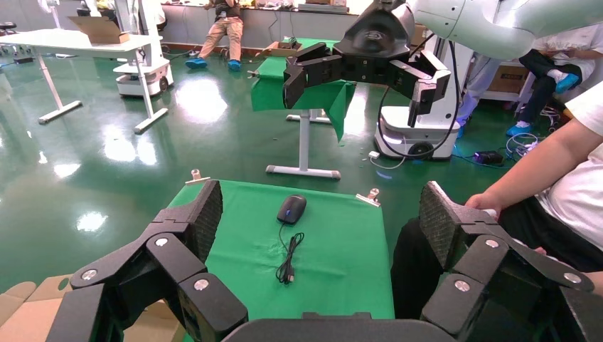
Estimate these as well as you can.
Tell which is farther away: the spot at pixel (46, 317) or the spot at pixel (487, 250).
The spot at pixel (46, 317)
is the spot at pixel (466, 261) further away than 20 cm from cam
No
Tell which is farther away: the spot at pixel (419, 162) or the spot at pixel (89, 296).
The spot at pixel (419, 162)
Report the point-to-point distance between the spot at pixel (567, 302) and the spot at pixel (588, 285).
1.4 cm
